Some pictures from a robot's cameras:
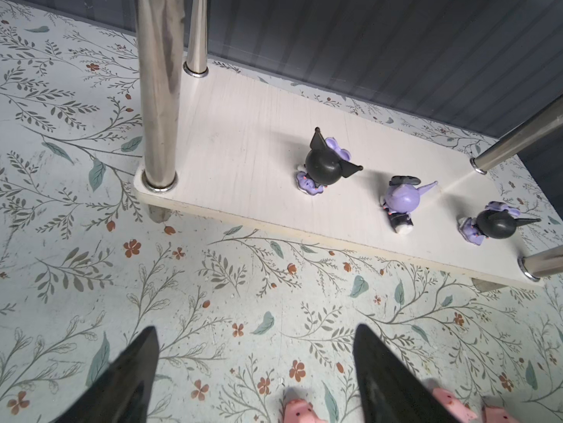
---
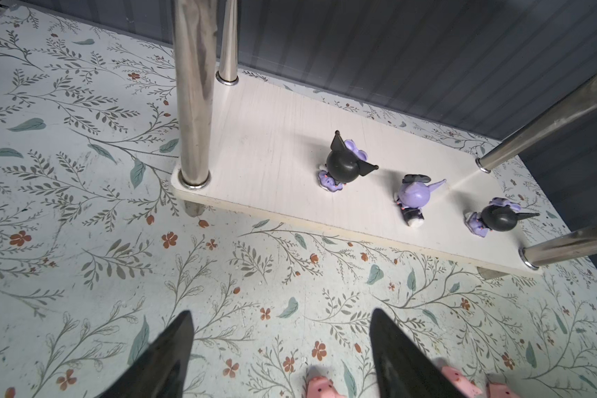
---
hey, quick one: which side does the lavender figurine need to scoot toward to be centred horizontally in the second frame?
left

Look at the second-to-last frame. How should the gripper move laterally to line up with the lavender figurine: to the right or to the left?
right

